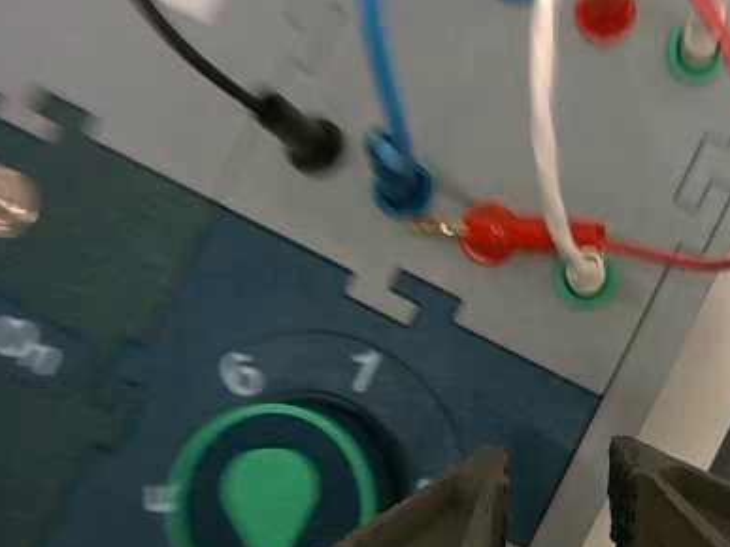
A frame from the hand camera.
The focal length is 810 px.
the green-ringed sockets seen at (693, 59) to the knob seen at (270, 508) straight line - 5.2 in
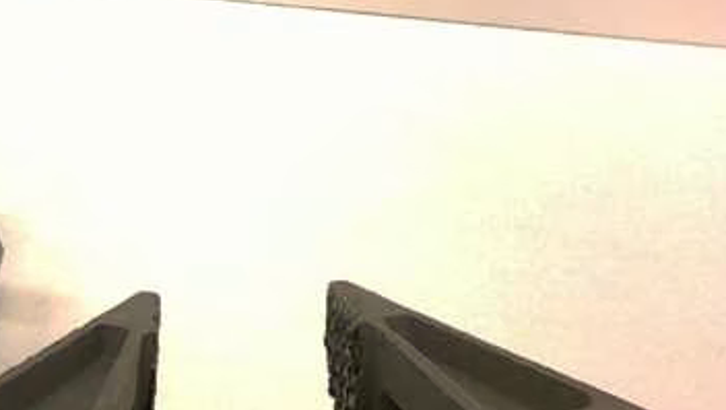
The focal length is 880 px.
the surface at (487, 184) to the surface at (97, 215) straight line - 8.7 in
